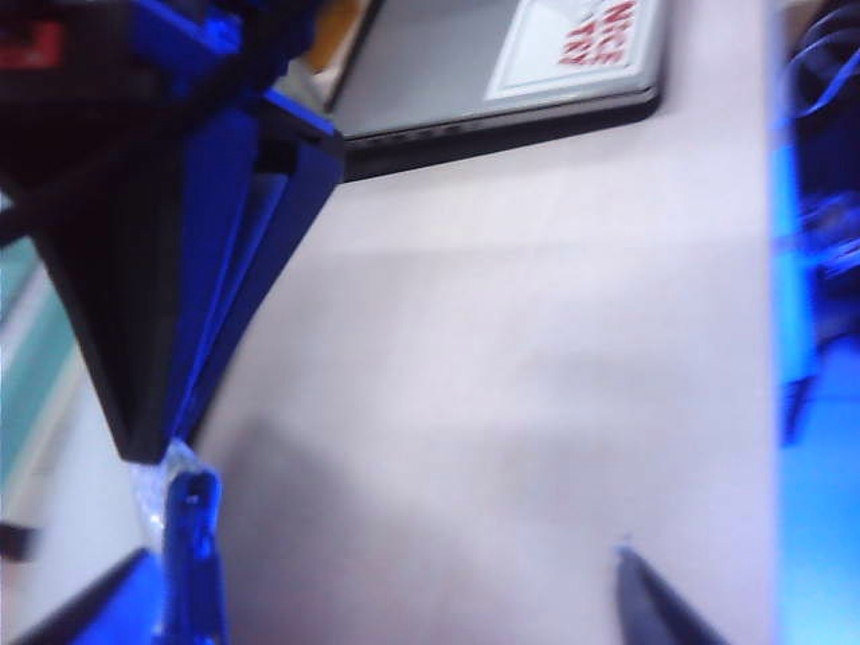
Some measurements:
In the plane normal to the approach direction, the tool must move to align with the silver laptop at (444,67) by 1 centimetre to the right and 3 centimetres up.
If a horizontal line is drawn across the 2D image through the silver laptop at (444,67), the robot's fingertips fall below it.
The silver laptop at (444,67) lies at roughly 40 centimetres from the camera.
